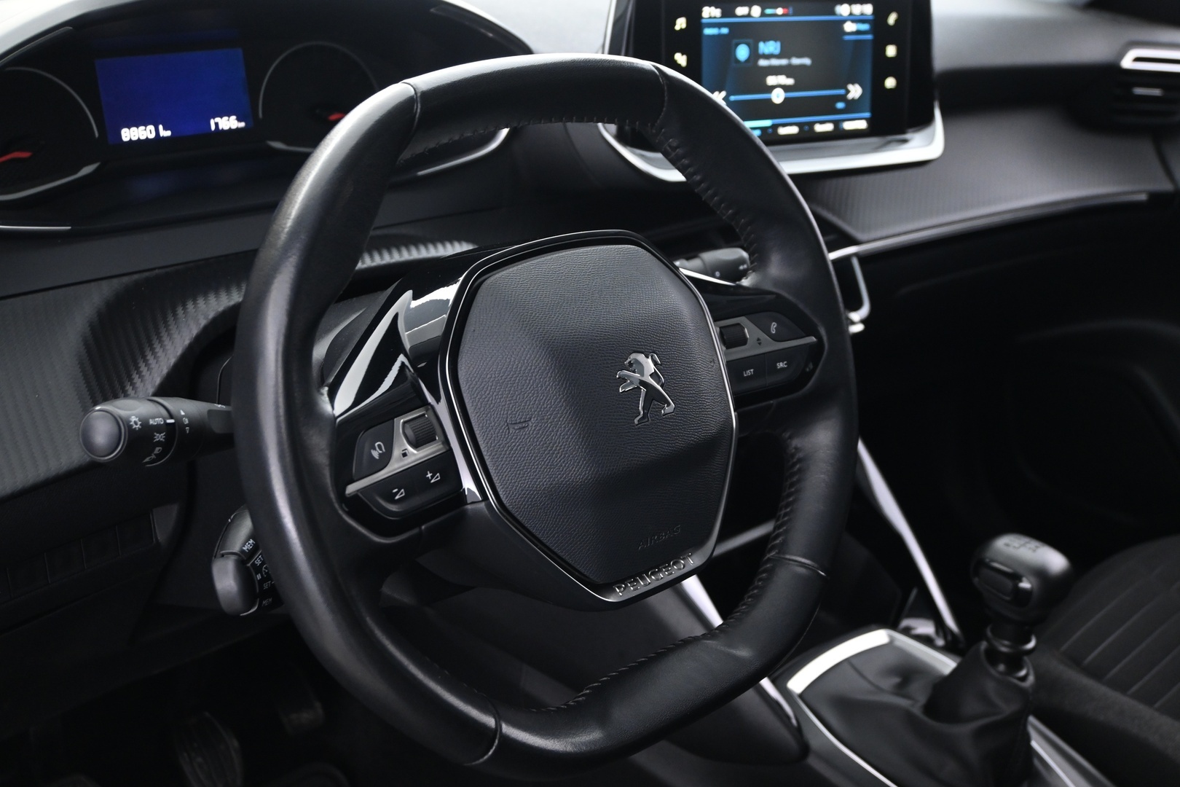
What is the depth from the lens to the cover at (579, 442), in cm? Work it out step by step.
Edge pixels: (612, 242), (614, 600)
Physical size parallel to the image plane ≈ 16.6 cm
Apparent size = √((614 − 612)² + (600 − 242)²) = 358 px
Focal length ≈ 1340 px
Depth = focal length × physical size ÷ apparent size = 1340 × 16.6 ÷ 358 = 62.1 cm
